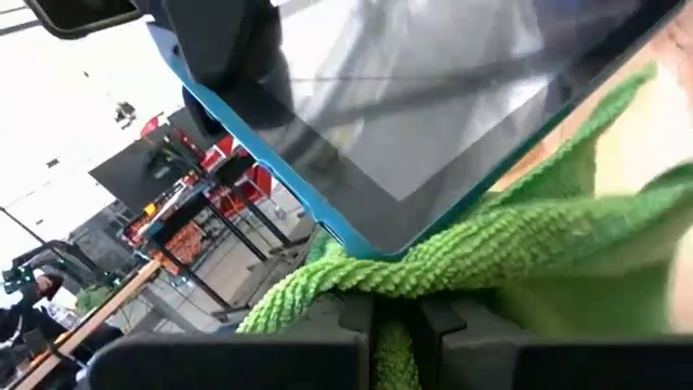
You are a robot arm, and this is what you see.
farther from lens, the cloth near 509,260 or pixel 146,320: pixel 146,320
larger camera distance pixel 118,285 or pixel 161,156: pixel 161,156
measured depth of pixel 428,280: 3.0 inches
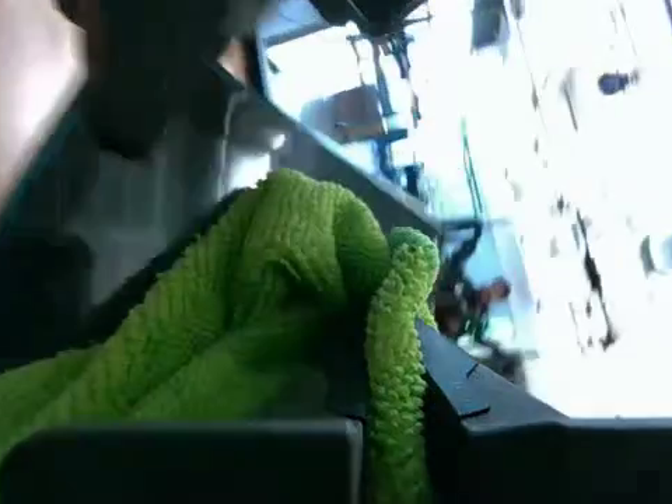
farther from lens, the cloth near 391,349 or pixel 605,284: pixel 605,284
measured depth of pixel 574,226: 132.2 inches
